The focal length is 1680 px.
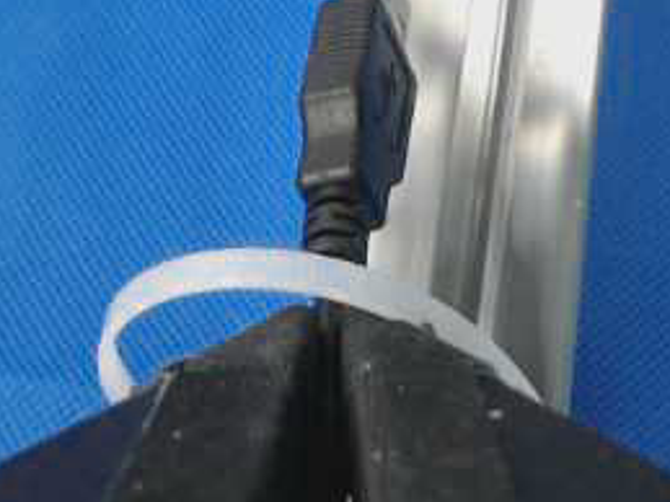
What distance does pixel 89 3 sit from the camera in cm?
27.5

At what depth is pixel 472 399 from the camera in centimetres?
11.5

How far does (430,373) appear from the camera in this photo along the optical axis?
122 millimetres

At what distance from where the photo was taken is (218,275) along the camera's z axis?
0.179 m

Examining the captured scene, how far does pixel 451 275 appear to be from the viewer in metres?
0.224

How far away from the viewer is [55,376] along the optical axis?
0.803 feet

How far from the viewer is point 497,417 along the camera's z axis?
111 millimetres

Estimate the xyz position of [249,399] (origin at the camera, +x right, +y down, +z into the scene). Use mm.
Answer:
(-6, 10, 118)

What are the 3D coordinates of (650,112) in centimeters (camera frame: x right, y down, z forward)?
(5.0, -2.2, 26.7)

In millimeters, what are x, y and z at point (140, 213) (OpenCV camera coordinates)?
(-30, -6, 258)

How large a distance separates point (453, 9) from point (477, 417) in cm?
13.8

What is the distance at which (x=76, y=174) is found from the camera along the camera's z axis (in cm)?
26.0

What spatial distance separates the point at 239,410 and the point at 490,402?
0.056 feet

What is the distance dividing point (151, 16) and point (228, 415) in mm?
169

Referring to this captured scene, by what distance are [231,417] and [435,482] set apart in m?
0.021

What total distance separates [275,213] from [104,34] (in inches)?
1.69

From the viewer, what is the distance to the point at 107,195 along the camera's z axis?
25.9 cm
